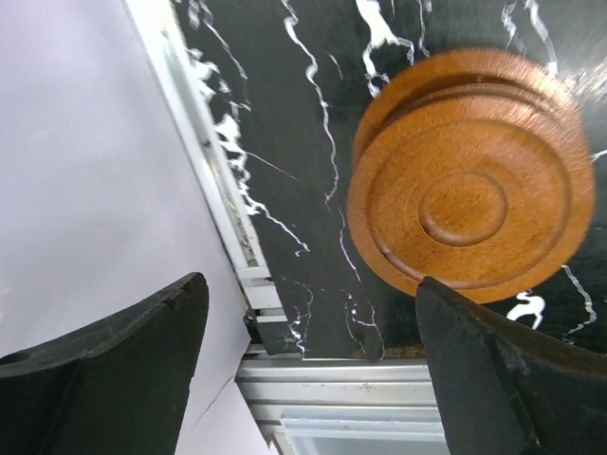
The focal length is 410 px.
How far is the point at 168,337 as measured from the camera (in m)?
0.11

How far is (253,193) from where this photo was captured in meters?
0.25

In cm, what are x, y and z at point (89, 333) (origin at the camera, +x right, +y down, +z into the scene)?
(-4.7, 2.3, 9.1)

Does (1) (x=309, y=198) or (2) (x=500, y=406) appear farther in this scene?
(1) (x=309, y=198)

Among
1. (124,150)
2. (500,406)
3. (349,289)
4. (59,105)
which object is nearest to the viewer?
(500,406)

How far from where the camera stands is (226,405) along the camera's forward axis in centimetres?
32.0

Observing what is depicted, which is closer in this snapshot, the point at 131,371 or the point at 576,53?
the point at 131,371

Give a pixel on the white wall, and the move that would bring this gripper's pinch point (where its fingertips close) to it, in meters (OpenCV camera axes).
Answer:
[36, 142], offset (-0.125, -0.058, 0.042)

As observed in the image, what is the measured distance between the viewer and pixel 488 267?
0.20 meters

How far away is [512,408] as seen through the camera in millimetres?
75

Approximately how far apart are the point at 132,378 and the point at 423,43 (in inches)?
7.10

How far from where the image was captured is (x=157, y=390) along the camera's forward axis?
104mm

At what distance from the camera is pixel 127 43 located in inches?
8.92

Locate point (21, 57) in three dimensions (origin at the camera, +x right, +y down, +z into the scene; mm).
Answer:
(-128, -77, 188)

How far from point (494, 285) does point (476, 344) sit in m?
0.13

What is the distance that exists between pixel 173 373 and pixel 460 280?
15.1cm

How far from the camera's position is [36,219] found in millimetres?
187

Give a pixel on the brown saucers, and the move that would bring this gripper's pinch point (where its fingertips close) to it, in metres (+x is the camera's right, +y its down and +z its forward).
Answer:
(470, 204), offset (0.076, -0.030, 0.040)

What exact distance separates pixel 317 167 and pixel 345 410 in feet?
0.73
